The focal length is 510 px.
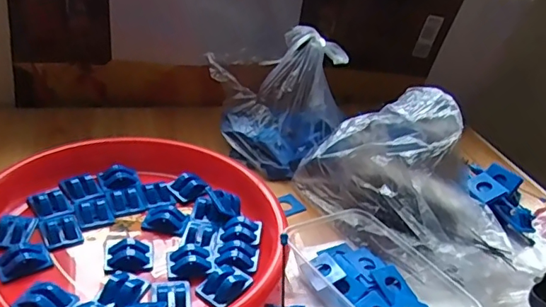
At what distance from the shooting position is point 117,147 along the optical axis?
589mm

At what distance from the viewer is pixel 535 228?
0.61 metres

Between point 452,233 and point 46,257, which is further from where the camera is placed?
point 452,233

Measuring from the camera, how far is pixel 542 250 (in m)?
0.58

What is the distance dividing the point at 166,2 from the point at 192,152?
12.14 inches

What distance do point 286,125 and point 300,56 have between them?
9.9 centimetres

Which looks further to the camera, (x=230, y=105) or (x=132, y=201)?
(x=230, y=105)

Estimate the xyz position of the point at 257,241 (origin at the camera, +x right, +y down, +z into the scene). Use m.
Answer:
(-0.016, 0.089, 0.513)

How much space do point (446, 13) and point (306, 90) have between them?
1.009 ft

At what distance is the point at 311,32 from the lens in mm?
631

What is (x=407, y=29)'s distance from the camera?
31.68 inches

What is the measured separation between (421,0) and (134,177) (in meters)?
0.49

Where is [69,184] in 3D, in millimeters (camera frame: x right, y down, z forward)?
(-222, 34, 556)

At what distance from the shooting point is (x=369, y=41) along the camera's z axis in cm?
81.8

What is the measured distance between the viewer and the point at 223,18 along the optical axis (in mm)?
790

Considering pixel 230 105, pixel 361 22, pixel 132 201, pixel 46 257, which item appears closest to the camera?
pixel 46 257

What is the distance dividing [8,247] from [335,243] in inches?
12.63

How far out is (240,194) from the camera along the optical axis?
1.886 feet

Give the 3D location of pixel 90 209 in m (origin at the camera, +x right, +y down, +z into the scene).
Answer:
(-0.190, 0.058, 0.527)

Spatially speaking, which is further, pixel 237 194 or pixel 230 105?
pixel 230 105

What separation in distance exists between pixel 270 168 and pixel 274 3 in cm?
27.1

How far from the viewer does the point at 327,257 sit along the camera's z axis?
50.6 cm

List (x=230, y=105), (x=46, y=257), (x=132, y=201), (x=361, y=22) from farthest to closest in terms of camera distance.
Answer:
(x=361, y=22) > (x=230, y=105) > (x=132, y=201) > (x=46, y=257)
